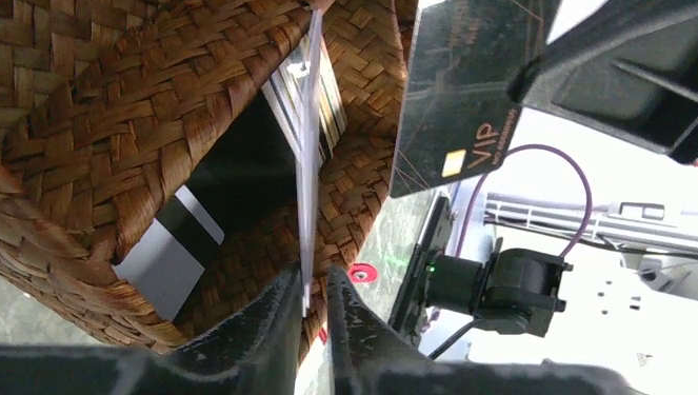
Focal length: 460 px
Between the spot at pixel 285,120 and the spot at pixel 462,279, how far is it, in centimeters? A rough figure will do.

37 cm

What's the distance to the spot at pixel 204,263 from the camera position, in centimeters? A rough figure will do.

20 cm

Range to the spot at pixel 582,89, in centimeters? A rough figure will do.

17 cm

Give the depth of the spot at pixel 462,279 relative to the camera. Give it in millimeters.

509 mm

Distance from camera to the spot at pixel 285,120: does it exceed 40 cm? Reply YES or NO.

NO

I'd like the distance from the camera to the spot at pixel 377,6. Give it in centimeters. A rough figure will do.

19 cm

